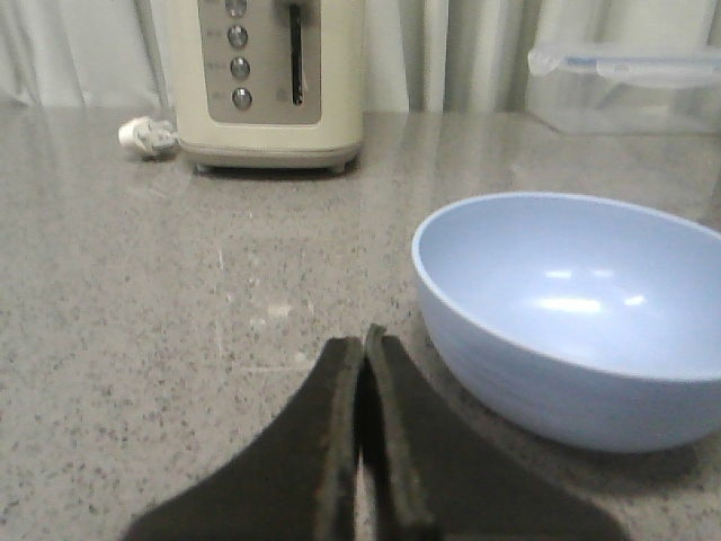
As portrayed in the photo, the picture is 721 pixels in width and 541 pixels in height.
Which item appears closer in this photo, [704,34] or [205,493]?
[205,493]

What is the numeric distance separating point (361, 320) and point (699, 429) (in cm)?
14.6

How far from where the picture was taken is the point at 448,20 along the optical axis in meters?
0.653

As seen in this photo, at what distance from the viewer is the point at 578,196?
0.267 metres

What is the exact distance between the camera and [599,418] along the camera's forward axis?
16.5cm

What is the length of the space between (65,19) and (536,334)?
23.96 inches

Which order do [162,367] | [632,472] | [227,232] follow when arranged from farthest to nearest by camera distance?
[227,232]
[162,367]
[632,472]

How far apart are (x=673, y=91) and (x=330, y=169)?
0.376 m

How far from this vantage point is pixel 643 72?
554mm

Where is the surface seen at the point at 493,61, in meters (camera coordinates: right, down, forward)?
(0.159, -0.220, 0.665)

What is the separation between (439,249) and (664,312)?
103mm

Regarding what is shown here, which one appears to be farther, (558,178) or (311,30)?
(558,178)

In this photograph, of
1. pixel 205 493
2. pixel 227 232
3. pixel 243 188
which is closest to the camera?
pixel 205 493

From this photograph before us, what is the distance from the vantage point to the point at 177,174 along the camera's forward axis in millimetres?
450

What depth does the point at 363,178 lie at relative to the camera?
0.453 metres

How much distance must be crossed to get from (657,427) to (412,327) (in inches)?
4.78

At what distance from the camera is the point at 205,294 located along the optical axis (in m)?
0.286

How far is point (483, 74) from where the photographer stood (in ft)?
2.223

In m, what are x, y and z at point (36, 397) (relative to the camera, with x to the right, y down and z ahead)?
(-0.126, 0.059, 0.216)

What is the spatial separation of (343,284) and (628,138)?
42.8 centimetres

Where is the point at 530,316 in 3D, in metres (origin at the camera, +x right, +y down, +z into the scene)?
(0.081, 0.034, 0.267)

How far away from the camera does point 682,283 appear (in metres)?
0.241
